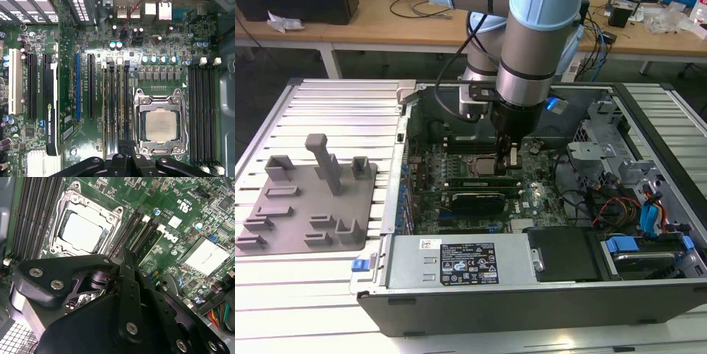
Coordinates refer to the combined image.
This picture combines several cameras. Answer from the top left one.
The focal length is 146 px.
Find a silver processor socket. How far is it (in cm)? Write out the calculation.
Pixel: (160, 125)
Edge pixels: (138, 126), (185, 121)
Apparent size = √((185 - 138)² + (126 - 121)²) = 47 px
Real size ≈ 6.7 cm
Depth = focal length · real size / apparent size = 146 · 6.7 / 47 = 20.8 cm
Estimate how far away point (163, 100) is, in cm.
20.4
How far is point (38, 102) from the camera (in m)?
0.202
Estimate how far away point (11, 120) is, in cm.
19.2
